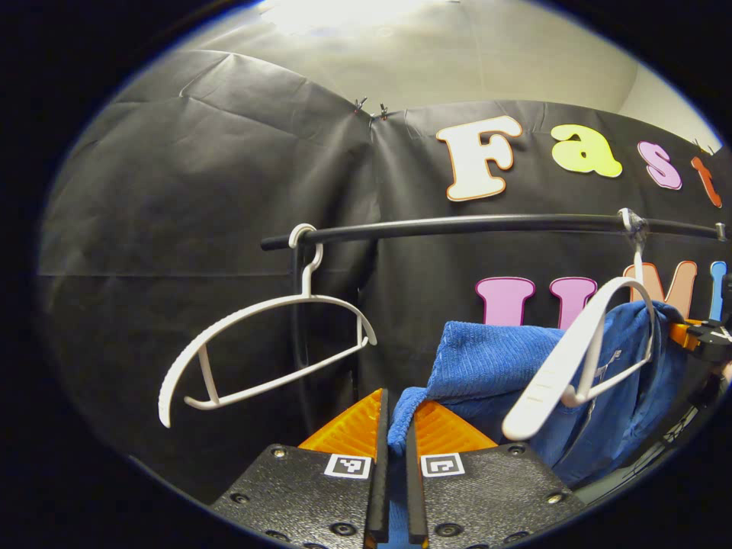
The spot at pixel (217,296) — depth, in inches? 12.6 inches from the camera.
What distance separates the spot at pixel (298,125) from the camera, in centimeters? Roughly 50.7 centimeters.
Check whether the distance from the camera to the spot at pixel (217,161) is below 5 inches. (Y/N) N
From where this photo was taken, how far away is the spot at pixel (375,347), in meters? Somewhere near 0.696 meters.
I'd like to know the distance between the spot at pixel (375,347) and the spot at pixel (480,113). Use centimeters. Just about 97.3 centimeters.
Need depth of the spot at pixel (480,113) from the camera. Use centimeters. Approximately 61.0 centimeters.
